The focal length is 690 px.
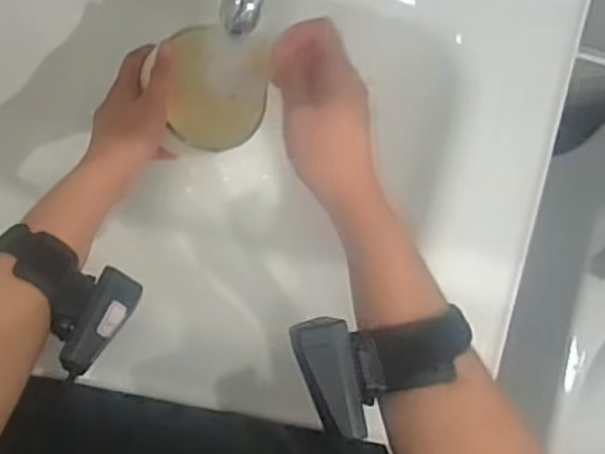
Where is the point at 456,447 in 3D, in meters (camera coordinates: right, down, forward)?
(0.078, 0.116, 0.403)

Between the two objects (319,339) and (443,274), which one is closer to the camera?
(319,339)

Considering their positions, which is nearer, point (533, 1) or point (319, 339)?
point (319, 339)

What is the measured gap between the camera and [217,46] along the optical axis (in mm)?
475

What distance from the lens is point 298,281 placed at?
0.635 m

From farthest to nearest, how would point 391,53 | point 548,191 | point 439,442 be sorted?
point 548,191, point 391,53, point 439,442

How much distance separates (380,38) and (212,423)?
34.6cm

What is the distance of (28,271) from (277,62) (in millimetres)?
210

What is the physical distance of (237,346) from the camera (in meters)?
0.570

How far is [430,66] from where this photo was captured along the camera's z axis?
618 mm

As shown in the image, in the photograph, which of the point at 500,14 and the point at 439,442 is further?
the point at 500,14

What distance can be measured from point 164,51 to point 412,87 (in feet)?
0.729

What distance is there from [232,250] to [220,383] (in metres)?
0.130

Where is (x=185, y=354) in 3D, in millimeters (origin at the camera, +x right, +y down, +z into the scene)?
(-97, 102, 559)

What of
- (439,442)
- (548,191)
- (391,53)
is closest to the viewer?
(439,442)

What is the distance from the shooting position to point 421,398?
416 mm

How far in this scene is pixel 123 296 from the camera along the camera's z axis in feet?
1.487

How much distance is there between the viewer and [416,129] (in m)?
0.624

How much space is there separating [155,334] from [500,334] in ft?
0.957

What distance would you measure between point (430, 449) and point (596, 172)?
86.9cm

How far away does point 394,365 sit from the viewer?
422 mm

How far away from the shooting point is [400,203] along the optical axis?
0.632 m

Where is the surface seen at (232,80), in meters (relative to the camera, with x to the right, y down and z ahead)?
(-0.051, -0.104, 0.481)
